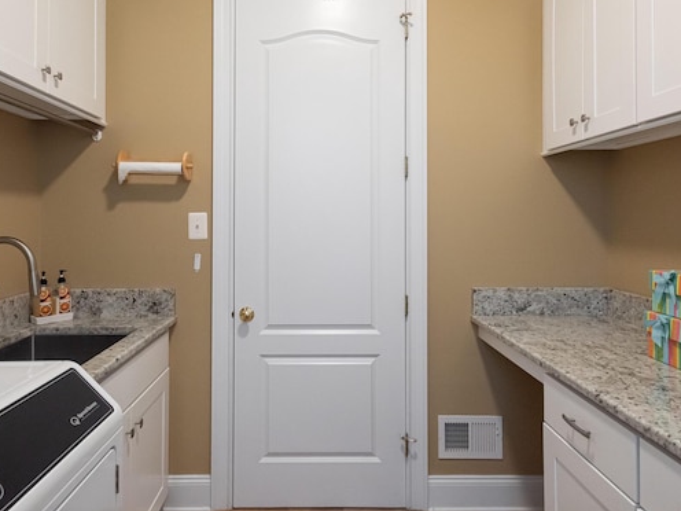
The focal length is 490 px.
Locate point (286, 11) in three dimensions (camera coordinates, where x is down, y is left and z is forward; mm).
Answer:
(-1094, 244, 2173)

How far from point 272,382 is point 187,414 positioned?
41 centimetres

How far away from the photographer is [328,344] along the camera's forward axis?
7.36ft

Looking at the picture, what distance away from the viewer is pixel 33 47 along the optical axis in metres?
1.57

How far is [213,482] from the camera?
224 cm

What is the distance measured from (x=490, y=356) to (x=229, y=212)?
135cm

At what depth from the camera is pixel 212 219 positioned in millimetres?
2204

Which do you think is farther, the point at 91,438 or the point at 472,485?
the point at 472,485

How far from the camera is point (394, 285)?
2.24 m

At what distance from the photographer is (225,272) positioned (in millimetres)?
2216

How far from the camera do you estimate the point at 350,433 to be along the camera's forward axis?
7.40ft

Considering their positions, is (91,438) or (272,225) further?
(272,225)

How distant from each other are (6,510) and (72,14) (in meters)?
1.77

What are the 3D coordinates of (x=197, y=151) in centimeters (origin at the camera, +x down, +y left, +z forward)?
(-47, 65, 220)

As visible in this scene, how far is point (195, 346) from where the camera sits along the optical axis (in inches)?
88.1

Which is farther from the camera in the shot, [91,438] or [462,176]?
[462,176]

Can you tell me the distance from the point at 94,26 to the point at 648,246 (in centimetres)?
247

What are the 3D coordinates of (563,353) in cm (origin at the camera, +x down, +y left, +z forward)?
(31, -71, 159)

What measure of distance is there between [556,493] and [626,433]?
49 cm

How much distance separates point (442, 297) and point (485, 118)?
834mm

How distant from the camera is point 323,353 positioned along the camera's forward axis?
2243 mm
